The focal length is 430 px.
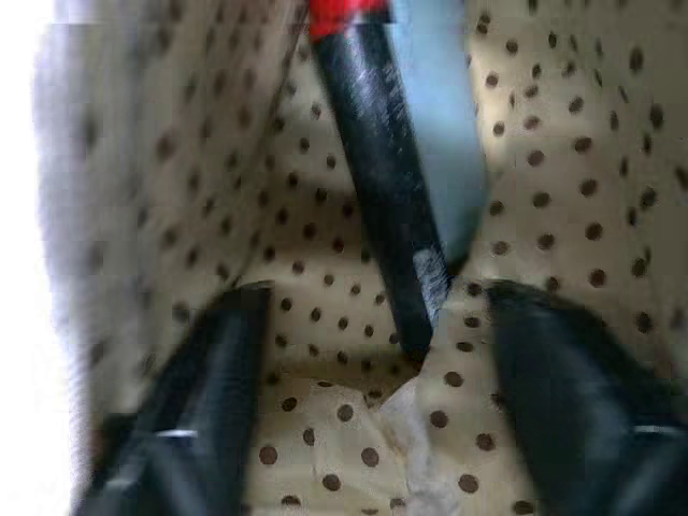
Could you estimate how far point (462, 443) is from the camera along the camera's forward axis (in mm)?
96

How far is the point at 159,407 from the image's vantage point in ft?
0.20

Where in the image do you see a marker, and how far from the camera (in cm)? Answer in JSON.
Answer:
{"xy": [375, 184], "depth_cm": 10.8}

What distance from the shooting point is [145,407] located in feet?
0.21

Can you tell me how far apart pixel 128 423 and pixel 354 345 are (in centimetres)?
7.4

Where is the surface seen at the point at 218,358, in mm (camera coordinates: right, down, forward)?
(-20, 16, 69)

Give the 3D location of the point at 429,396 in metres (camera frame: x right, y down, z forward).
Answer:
(0.022, 0.034, 0.104)

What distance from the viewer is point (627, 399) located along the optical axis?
0.201 feet

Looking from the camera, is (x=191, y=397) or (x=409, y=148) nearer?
(x=191, y=397)

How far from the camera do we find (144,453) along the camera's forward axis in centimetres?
6.1

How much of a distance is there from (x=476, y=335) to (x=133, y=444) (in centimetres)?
7.2

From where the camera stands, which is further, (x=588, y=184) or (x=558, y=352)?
(x=588, y=184)

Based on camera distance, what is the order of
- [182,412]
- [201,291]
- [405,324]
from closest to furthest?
[182,412] < [201,291] < [405,324]

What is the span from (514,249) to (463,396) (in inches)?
1.64

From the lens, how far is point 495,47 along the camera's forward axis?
120mm

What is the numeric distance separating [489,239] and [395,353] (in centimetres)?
4.4

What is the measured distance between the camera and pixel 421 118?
10.9 cm

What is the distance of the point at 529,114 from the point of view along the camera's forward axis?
11.9 centimetres
